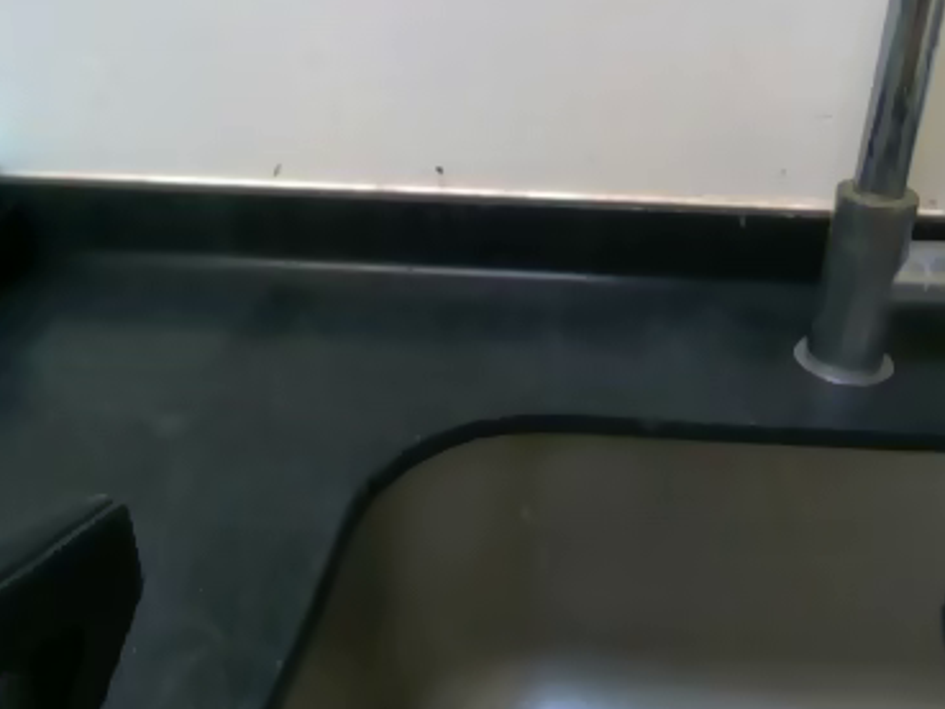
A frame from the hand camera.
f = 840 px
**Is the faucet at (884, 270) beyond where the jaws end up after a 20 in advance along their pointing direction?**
no

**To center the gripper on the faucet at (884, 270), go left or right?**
right

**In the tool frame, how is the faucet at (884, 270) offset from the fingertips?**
right: 6.1 in; down: 4.4 in; forward: 11.0 in

